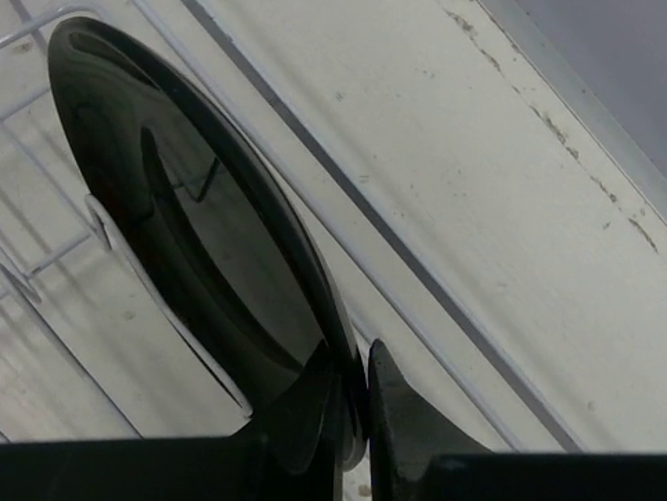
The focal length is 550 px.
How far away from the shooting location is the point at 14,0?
0.266 metres

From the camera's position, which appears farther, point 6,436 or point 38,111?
point 38,111

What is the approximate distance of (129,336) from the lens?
0.238m

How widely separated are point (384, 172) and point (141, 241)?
0.444 ft

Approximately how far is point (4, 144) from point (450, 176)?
20.7 cm

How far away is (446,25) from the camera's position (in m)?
0.290

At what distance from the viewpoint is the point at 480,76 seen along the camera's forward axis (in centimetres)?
28.6

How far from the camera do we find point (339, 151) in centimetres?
26.8

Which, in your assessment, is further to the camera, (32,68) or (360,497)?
(32,68)

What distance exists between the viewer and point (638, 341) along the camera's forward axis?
26.4 cm

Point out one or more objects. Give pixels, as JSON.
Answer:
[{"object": "black plate", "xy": [181, 224]}]

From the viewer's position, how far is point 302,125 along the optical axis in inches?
10.53

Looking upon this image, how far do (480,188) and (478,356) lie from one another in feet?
0.273

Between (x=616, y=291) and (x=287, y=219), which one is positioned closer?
(x=287, y=219)

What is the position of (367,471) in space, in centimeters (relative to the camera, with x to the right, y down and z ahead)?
(1.5, 9.8, 23.7)

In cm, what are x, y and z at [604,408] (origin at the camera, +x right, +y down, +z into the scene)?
(13.2, 7.7, 25.5)

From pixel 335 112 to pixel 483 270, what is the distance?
0.106m

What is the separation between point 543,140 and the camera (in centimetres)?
28.2
